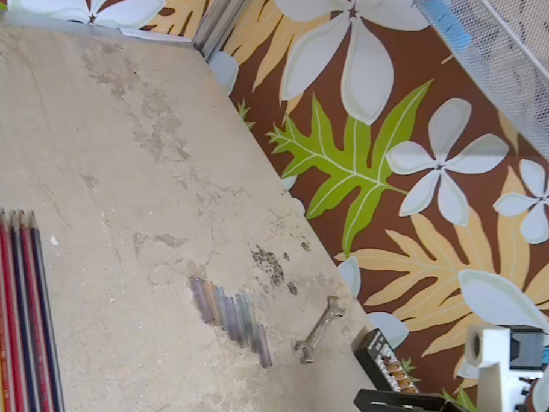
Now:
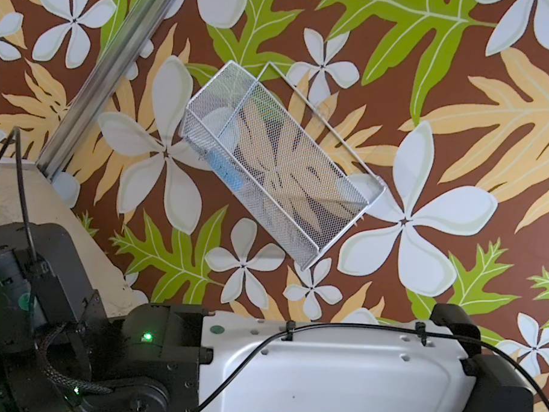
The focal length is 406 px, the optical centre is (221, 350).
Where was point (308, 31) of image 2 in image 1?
out of view
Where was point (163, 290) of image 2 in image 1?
[325, 198]
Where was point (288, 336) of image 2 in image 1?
moved
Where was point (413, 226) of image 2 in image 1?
out of view
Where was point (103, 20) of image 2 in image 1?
out of view
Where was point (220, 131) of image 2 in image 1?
out of view
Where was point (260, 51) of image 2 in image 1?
out of view
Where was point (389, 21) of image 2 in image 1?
out of view
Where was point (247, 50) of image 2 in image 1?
out of view
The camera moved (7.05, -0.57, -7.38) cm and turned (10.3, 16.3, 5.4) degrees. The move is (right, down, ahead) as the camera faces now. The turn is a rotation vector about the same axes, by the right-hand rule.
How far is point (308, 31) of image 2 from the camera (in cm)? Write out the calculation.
In image 1: out of view, so can't triangulate
Estimated depth ≈ 60.1 cm
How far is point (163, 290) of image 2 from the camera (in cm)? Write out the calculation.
In image 1: (325, 198)
Lens distortion: small, but non-square pixels can throw off triangulation
Estimated depth ≈ 80.5 cm
